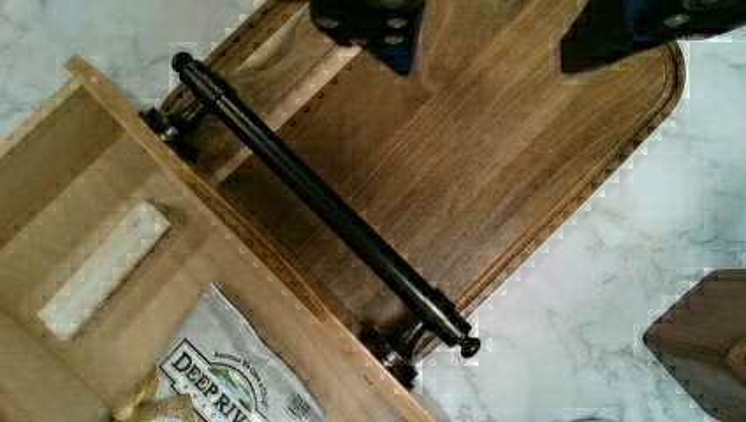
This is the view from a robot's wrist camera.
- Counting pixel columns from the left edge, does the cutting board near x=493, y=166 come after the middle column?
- Yes
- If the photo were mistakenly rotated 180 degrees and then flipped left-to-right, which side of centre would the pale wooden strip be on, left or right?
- Left
